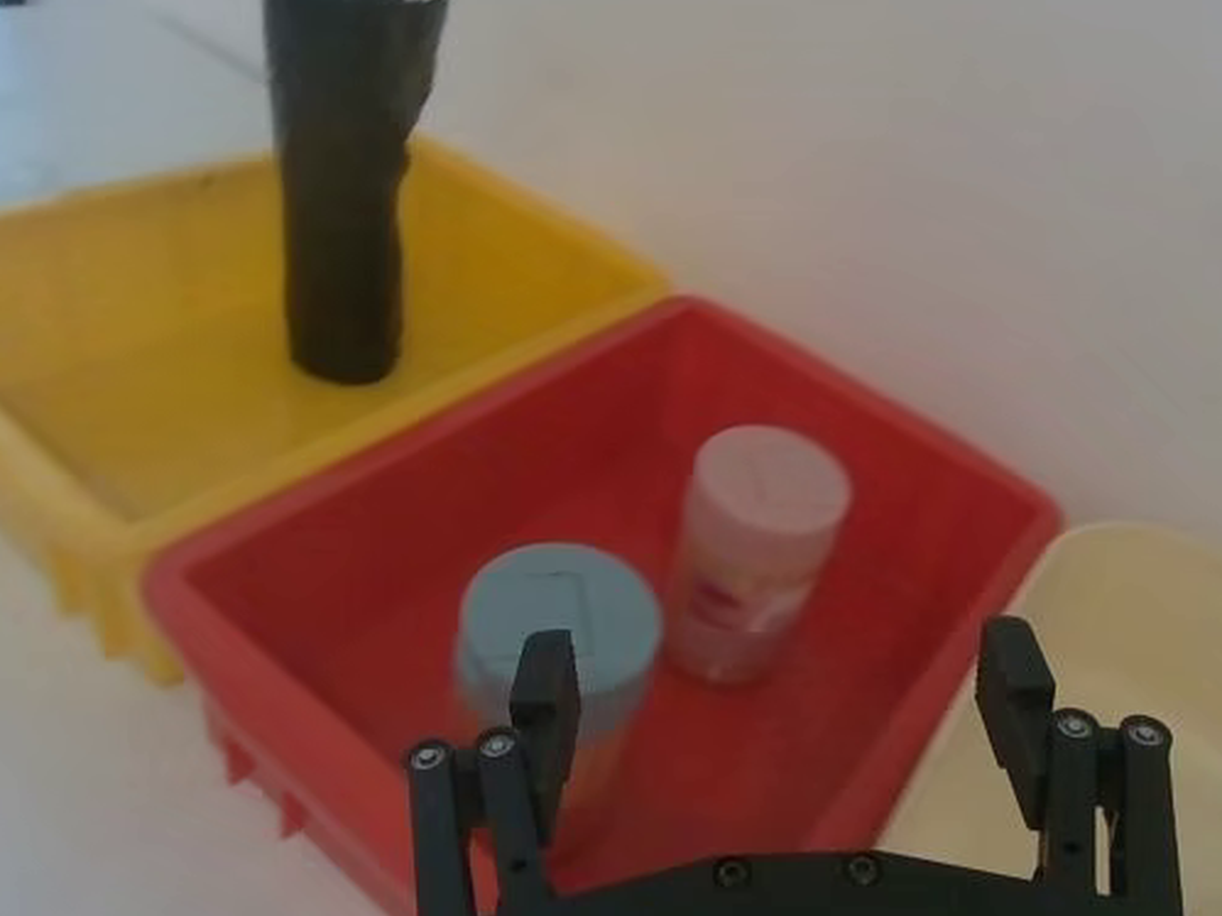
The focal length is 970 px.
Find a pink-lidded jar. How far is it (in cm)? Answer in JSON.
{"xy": [767, 503], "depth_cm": 32.2}
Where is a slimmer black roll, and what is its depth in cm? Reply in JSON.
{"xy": [336, 104], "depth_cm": 34.5}
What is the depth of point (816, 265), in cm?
45.4
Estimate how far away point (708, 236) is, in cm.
47.7
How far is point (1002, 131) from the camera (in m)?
0.385
